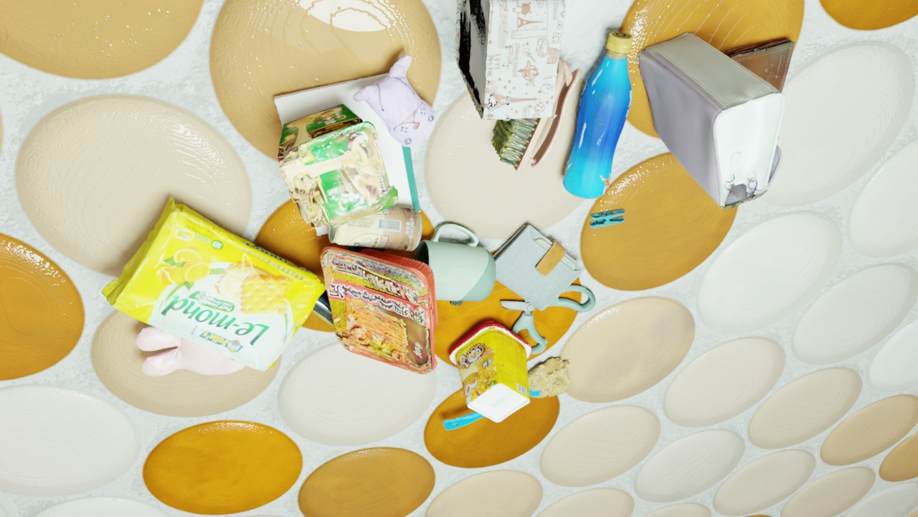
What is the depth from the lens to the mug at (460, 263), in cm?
95.8
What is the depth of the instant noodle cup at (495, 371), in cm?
107.2
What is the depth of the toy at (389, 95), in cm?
79.8
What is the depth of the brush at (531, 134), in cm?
84.3
